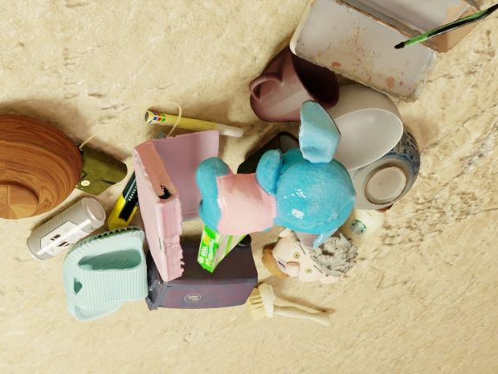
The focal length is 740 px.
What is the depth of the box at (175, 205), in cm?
95.6
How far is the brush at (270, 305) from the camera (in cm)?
136.4
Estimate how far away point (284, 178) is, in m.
0.821
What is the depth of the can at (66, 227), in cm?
97.3
